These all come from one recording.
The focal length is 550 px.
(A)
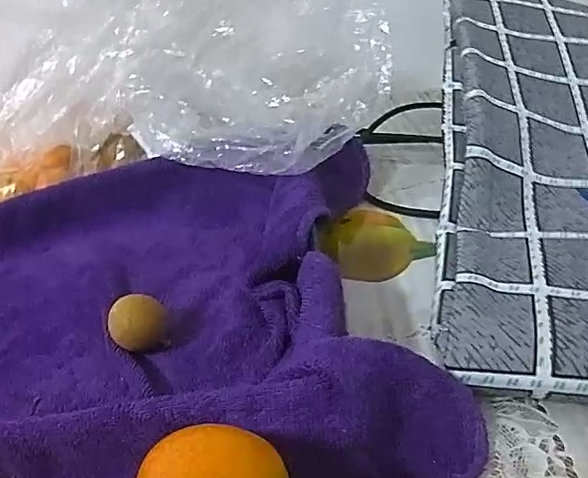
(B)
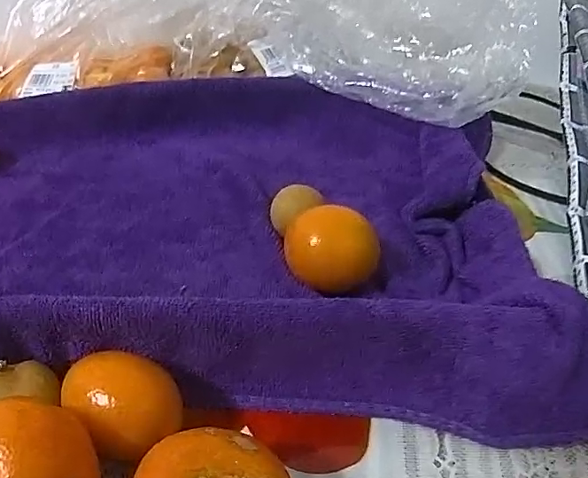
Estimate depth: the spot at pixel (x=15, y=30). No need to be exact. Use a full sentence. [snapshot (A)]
Looking through the camera, the spot at pixel (x=15, y=30) is about 41 cm away.

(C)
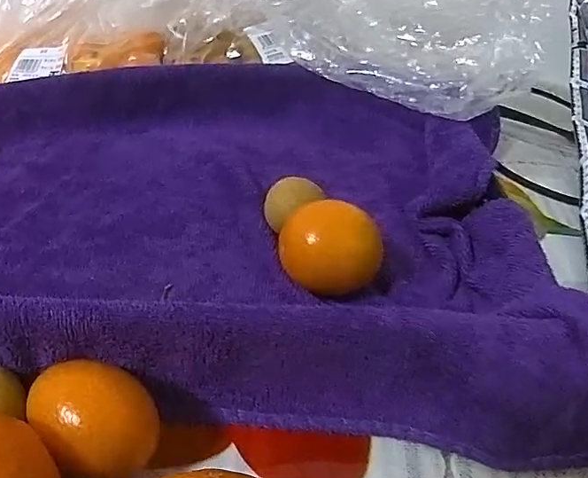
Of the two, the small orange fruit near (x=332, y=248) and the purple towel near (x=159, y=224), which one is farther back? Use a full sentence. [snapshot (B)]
Ranking the small orange fruit near (x=332, y=248) and the purple towel near (x=159, y=224) by depth, the farther comes out as the purple towel.

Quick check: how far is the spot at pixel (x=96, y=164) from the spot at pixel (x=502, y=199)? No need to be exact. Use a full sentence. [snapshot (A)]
The distance from the spot at pixel (x=96, y=164) to the spot at pixel (x=502, y=199) is 26 cm.

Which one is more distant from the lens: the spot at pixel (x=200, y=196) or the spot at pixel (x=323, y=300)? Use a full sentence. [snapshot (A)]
Of the spot at pixel (x=200, y=196) and the spot at pixel (x=323, y=300), the more distant from the viewpoint is the spot at pixel (x=200, y=196).

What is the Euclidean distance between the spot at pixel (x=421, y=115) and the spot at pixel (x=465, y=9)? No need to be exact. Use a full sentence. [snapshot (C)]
Going straight from the spot at pixel (x=421, y=115) to the spot at pixel (x=465, y=9) covers 9 cm.

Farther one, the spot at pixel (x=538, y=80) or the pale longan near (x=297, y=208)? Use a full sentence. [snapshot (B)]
Between the spot at pixel (x=538, y=80) and the pale longan near (x=297, y=208), the greater distance from the camera belongs to the spot at pixel (x=538, y=80).

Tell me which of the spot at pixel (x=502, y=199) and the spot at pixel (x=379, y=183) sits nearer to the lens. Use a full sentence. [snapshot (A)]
Of the two, the spot at pixel (x=502, y=199) and the spot at pixel (x=379, y=183), the one nearest the camera is the spot at pixel (x=502, y=199).

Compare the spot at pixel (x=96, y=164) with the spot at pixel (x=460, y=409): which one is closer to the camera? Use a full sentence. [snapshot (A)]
From the camera's viewpoint, the closer of the spot at pixel (x=96, y=164) and the spot at pixel (x=460, y=409) is the spot at pixel (x=460, y=409).

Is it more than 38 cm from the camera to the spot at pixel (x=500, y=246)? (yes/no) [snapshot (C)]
no

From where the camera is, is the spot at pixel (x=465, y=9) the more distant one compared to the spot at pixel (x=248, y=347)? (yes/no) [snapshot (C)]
yes

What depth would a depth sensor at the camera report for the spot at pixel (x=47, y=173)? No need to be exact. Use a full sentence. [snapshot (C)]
The depth of the spot at pixel (x=47, y=173) is 27 cm.

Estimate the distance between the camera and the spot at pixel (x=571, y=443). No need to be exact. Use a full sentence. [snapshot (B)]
The image puts the spot at pixel (x=571, y=443) at a depth of 16 cm.

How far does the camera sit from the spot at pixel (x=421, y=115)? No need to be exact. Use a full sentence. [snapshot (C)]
The spot at pixel (x=421, y=115) appears at a camera distance of 26 cm.

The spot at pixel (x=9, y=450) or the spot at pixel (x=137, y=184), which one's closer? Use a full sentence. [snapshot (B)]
Of the spot at pixel (x=137, y=184) and the spot at pixel (x=9, y=450), the lower depth value goes to the spot at pixel (x=9, y=450).

